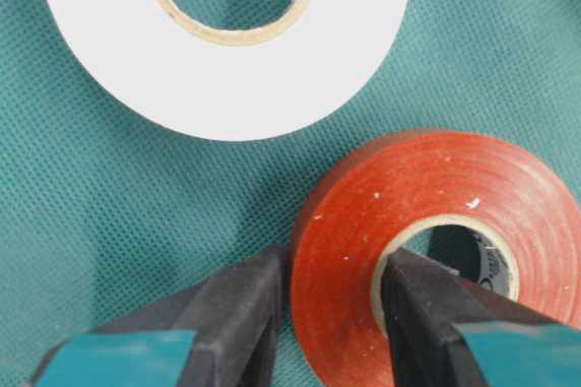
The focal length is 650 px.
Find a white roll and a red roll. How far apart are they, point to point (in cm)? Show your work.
White roll: pixel (292, 70), depth ≈ 13.5 cm
Red roll: pixel (404, 183), depth ≈ 13.7 cm
Difference across the image ≈ 3.3 cm
Depth difference = 13.7 - 13.5 = 0.2 cm
Straight-line distance = sqrt(difference across the image^2 + depth difference^2) = sqrt(3.3^2 + 0.2^2) = 3.3 cm
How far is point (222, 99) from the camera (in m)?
0.134
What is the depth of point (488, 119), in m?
0.165
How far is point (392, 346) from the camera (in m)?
0.137
